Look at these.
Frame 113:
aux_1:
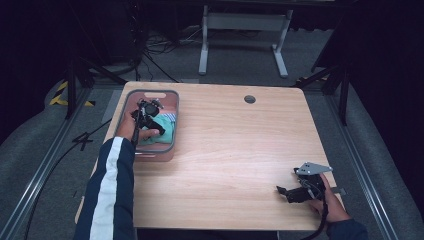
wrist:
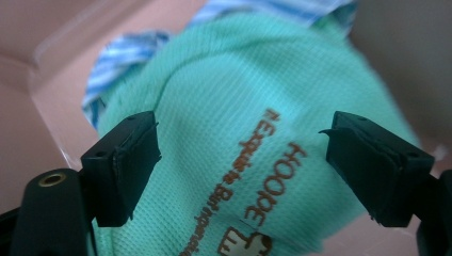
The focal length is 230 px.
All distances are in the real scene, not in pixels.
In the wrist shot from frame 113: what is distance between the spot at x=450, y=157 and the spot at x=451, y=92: That's roughly 0.033m.
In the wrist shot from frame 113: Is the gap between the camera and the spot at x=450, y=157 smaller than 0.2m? yes
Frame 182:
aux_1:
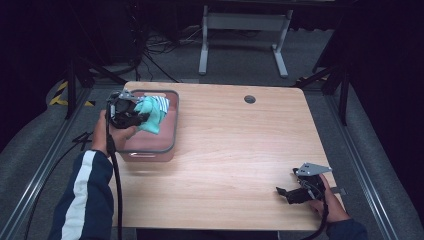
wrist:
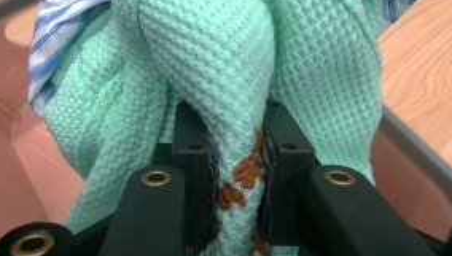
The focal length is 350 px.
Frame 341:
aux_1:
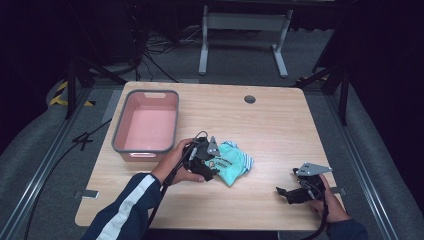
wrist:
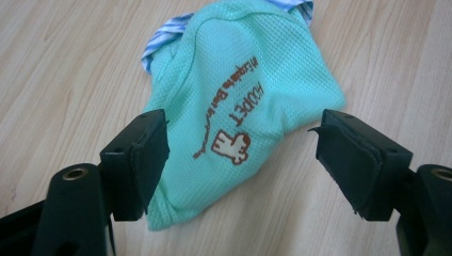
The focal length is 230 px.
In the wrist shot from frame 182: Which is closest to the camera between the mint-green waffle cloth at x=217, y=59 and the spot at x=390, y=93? Pretty sure it's the mint-green waffle cloth at x=217, y=59.
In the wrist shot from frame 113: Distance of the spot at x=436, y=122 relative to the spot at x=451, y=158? Around 0.019m.
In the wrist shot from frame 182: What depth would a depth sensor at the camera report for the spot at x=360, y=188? It's about 0.072m away.
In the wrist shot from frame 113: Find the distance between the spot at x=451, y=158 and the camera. Maybe 0.116m.
